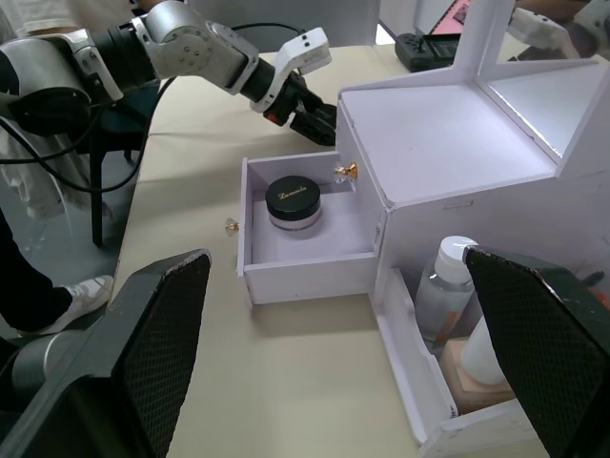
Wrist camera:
Input: Quick one: depth of point (157, 396), in cm?
Output: 6.8
Input: Distance from camera: which is greater, point (423, 198) or point (304, 347)?
Output: point (304, 347)
Input: Where along the depth axis is point (410, 79), counting from the camera, in cm?
Output: 34.6
